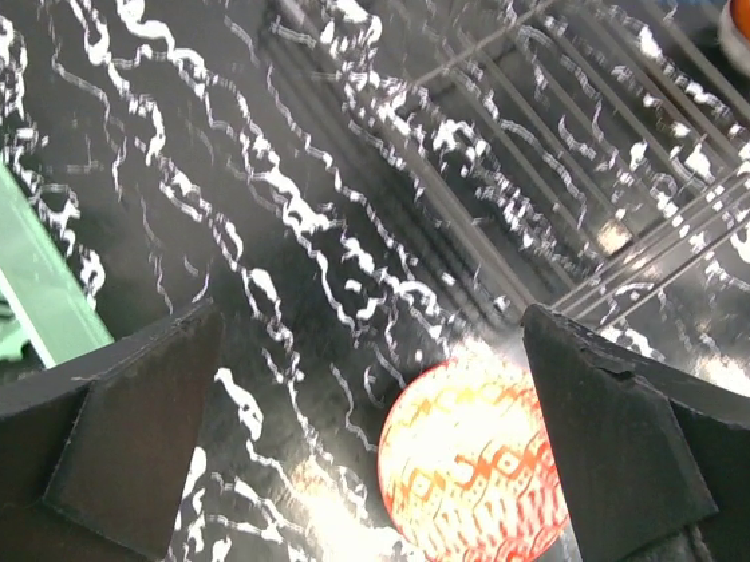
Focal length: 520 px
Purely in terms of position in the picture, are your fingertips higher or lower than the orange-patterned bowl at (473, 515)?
higher
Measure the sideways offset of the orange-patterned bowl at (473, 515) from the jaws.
2.2in right
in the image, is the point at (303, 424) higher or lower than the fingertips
lower
